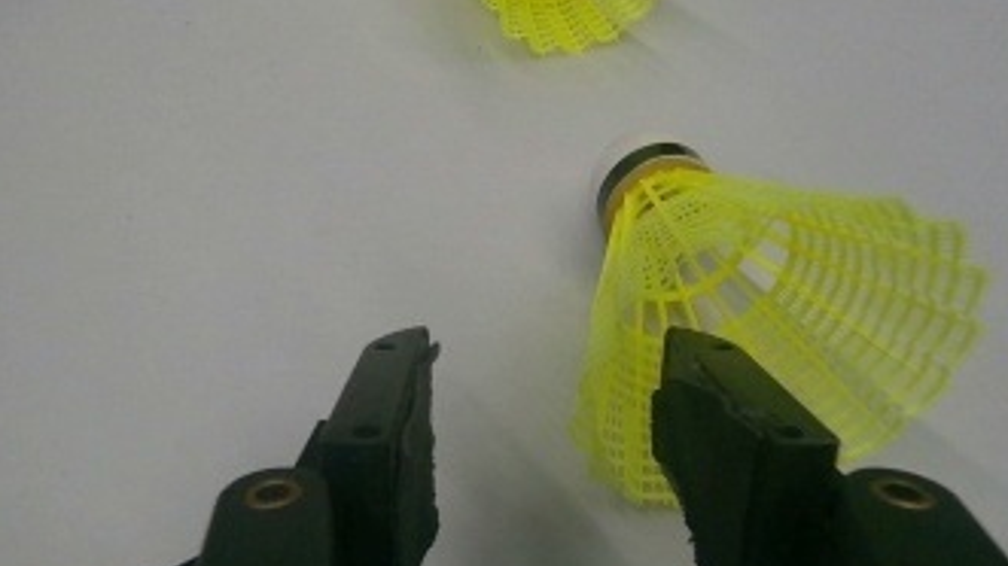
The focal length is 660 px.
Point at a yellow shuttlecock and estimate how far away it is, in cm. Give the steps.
Location: (564, 10)
Opposite edges: (497, 13), (644, 13)
Apparent span = 644 - 497 = 147 px
Actual span ≈ 4.5 cm
Depth = focal length * actual span / apparent span = 660 * 4.5 / 147 = 20.2 cm
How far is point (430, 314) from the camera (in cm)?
14.8
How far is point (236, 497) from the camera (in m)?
0.067
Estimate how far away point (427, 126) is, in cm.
18.1
